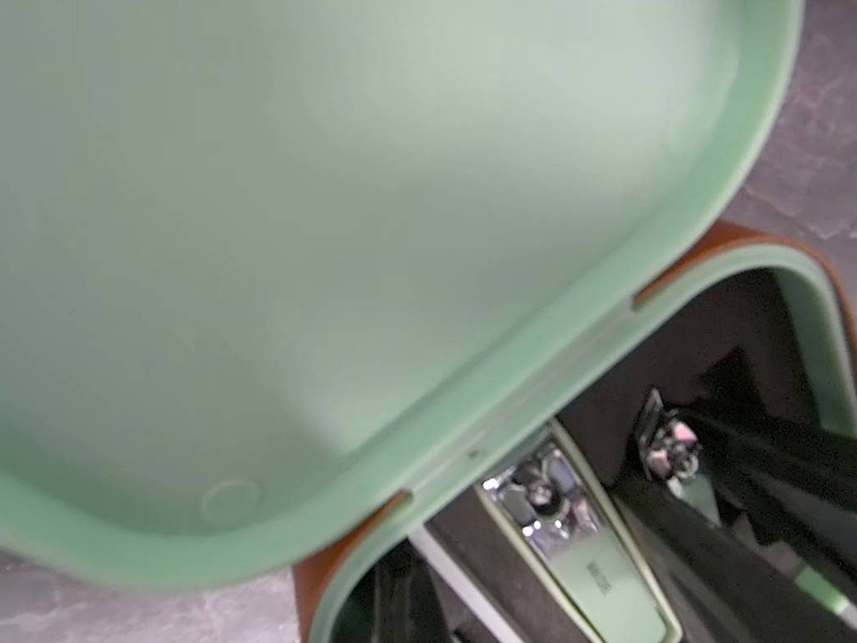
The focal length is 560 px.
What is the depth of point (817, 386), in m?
0.115
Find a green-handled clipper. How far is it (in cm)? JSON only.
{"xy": [555, 513], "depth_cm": 10.6}
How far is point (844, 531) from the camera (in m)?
0.099
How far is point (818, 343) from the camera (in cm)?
10.8
